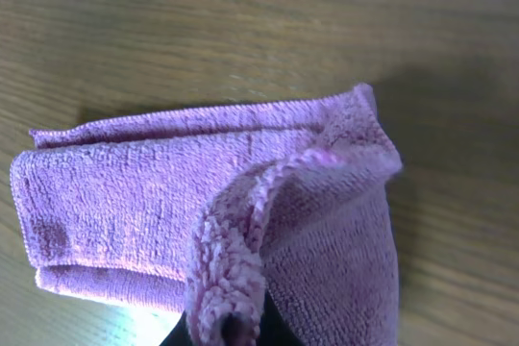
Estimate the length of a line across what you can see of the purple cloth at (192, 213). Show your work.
Real size ≈ 20.6 cm
Opposite edges: (18, 213), (387, 215)
Size in the image = √((387 − 18)² + (215 − 213)²) = 369 px
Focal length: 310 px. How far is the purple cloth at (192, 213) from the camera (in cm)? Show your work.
Depth = focal length × real size ÷ size in the image = 310 × 20.6 ÷ 369 = 17.3 cm
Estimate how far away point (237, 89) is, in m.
0.171
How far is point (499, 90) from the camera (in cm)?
13.2
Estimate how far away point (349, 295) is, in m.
0.136
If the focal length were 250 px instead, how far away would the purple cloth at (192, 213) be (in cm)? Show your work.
Depth = focal length × real size ÷ size in the image = 250 × 20.6 ÷ 369 = 14.0 cm
